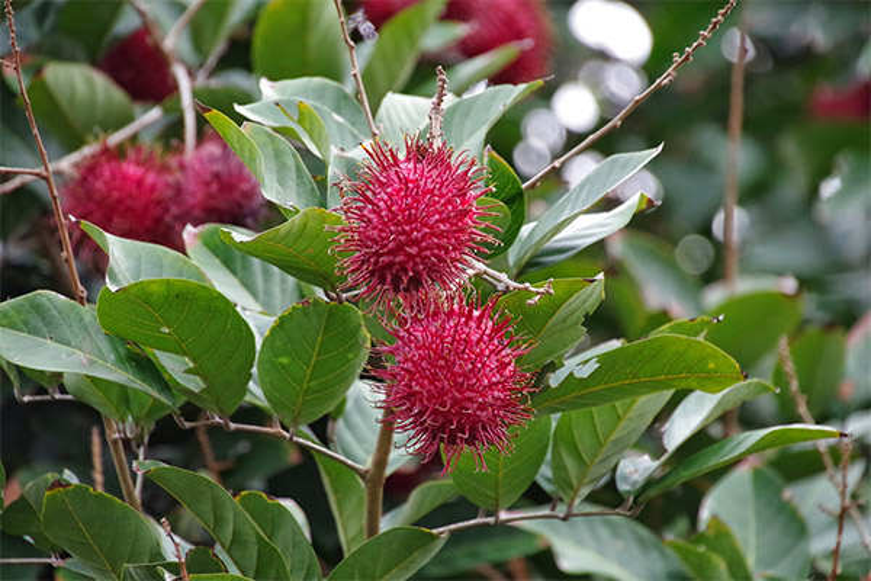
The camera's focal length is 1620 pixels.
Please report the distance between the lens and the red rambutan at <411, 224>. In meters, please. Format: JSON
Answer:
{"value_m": 0.54}
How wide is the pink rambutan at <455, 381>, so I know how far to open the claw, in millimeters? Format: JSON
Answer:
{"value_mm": 57}
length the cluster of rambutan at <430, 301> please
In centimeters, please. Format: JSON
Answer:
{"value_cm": 11}
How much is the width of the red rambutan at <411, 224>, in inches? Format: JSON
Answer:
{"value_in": 2}
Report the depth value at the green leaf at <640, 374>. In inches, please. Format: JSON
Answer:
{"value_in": 22}
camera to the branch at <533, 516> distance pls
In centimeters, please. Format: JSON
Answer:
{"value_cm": 61}
